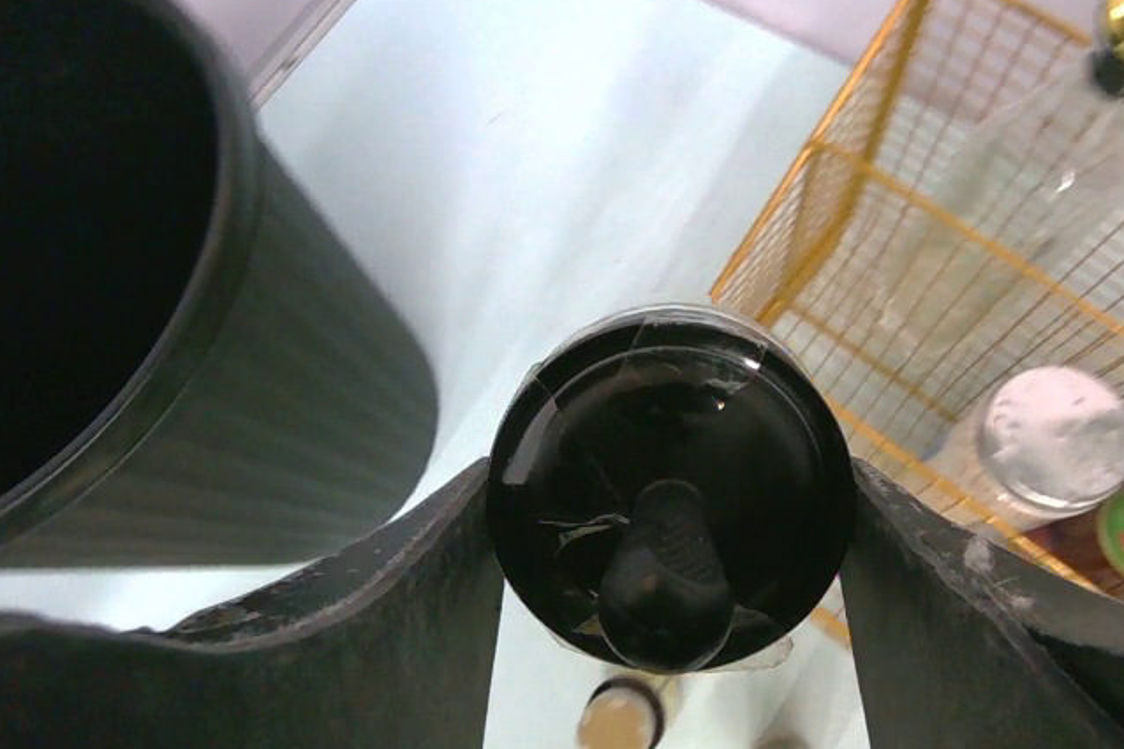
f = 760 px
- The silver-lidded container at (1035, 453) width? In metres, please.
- Approximately 0.065 metres.
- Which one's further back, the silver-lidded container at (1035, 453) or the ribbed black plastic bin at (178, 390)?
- That would be the silver-lidded container.
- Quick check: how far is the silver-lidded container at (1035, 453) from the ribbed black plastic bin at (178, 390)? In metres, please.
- I get 0.297 metres.
